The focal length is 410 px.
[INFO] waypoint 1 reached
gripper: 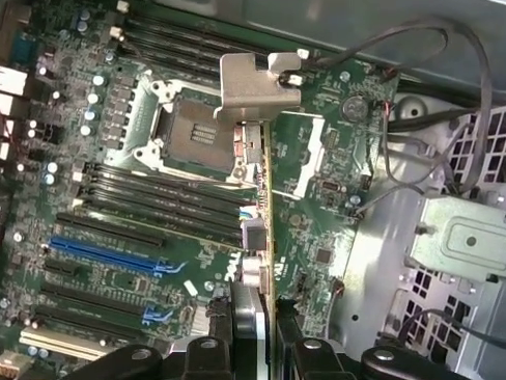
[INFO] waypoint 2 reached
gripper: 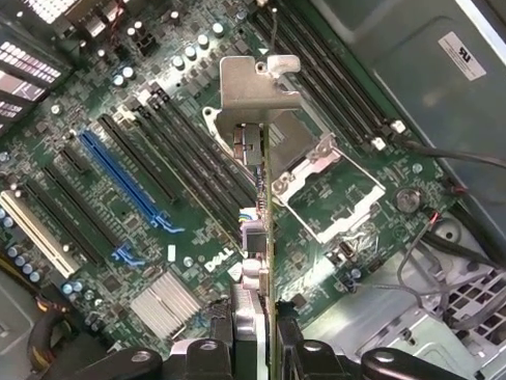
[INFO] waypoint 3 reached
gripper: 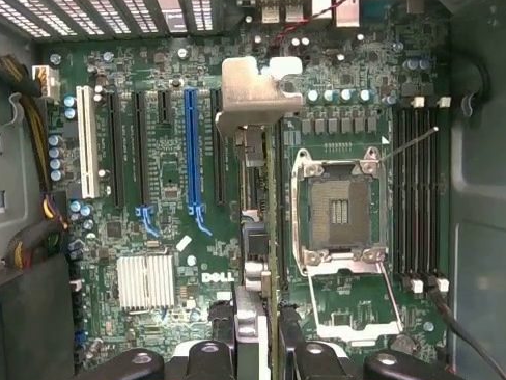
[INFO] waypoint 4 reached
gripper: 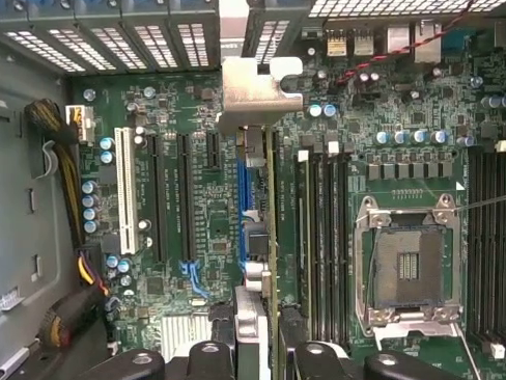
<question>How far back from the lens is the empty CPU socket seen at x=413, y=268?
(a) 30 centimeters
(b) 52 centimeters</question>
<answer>(a)</answer>
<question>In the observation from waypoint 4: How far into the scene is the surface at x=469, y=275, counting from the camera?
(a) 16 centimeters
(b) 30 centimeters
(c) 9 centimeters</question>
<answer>(b)</answer>
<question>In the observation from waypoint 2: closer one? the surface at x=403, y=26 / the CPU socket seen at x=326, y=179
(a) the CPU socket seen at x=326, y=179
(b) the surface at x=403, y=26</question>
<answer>(b)</answer>
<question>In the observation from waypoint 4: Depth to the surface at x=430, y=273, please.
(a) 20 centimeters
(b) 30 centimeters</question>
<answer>(b)</answer>
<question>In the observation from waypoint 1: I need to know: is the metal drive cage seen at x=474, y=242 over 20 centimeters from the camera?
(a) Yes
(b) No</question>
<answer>(a)</answer>
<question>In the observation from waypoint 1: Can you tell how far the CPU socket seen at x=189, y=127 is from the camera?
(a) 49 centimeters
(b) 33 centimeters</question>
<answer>(b)</answer>
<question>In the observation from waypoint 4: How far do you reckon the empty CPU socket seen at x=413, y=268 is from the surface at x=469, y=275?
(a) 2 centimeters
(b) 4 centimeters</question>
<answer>(b)</answer>
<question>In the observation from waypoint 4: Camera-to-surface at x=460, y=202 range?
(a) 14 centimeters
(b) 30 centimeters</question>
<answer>(b)</answer>
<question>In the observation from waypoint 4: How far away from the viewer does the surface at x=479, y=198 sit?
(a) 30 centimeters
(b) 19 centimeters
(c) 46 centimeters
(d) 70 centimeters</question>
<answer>(a)</answer>
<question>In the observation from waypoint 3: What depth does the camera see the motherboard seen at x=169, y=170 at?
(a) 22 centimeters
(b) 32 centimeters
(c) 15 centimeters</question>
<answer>(b)</answer>
